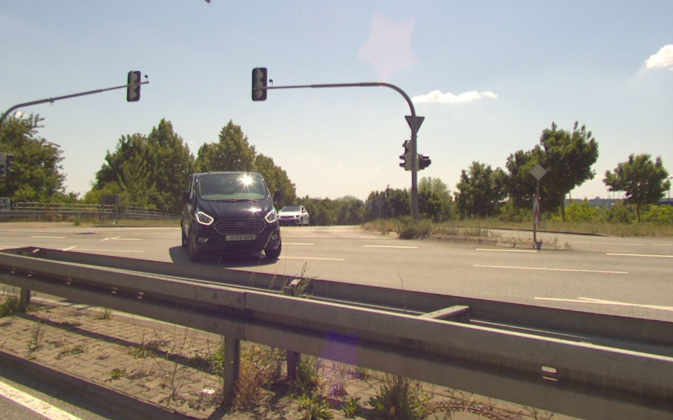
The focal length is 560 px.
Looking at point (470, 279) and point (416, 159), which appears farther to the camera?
point (416, 159)

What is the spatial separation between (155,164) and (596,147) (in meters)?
34.3

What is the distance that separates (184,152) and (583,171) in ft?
104

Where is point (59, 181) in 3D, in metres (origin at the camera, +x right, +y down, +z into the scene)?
(-17.55, -1.73, 34.04)

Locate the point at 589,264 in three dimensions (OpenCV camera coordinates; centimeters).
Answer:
(500, 104, 1145)

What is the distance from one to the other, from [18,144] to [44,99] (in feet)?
32.4

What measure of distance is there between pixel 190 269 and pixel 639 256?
997 cm

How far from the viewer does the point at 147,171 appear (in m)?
41.7

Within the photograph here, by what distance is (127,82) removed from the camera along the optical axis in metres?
24.5

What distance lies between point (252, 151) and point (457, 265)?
117 ft

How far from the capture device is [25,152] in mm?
32224

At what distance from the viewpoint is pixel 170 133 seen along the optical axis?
4615 centimetres

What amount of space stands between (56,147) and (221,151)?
12659 millimetres

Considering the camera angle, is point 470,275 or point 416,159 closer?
point 470,275

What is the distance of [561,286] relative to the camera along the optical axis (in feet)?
29.0

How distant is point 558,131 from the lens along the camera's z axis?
46582 millimetres

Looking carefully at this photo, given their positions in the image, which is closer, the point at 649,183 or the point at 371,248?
the point at 371,248

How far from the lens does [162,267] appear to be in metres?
10.8

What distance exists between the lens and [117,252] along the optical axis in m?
13.9

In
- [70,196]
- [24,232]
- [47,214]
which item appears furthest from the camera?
[70,196]

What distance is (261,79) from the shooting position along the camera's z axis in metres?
22.8

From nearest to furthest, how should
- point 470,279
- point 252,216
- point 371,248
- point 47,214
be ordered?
point 470,279 < point 252,216 < point 371,248 < point 47,214

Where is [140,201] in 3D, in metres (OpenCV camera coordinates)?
(-14.28, -0.59, 39.49)
